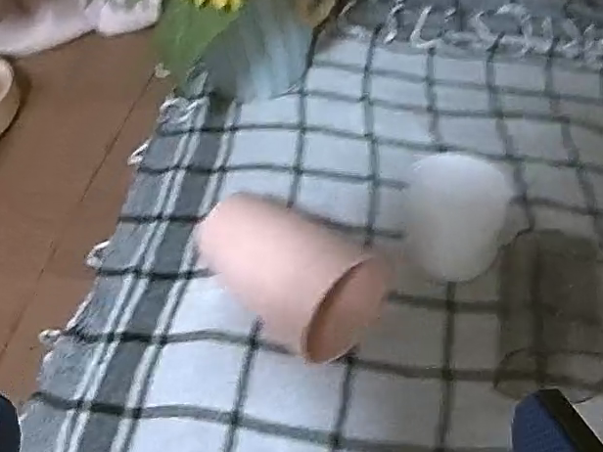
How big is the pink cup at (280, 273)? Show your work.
True size: about 12.4 cm
Opposite edges: (197, 230), (372, 322)
Size in pixels = sqrt((372 - 197)^2 + (322 - 230)^2) = 198 px
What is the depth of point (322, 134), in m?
0.501
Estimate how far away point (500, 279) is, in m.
0.385
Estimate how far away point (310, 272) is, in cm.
31.8
